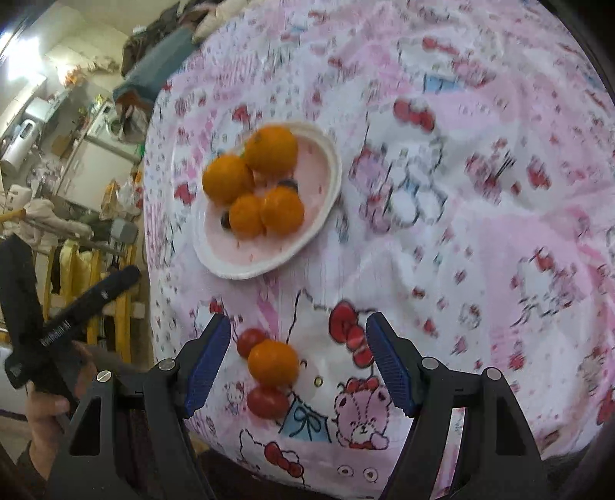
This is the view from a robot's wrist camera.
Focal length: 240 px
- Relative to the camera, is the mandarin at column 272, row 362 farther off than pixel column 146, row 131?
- no
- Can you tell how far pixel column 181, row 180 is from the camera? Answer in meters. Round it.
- 0.33 m or so.
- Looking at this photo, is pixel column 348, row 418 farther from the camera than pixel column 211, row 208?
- no
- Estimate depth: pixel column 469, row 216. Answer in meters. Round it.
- The depth is 0.15 m.
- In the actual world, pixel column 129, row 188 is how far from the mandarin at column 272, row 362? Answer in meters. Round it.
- ~2.08 m
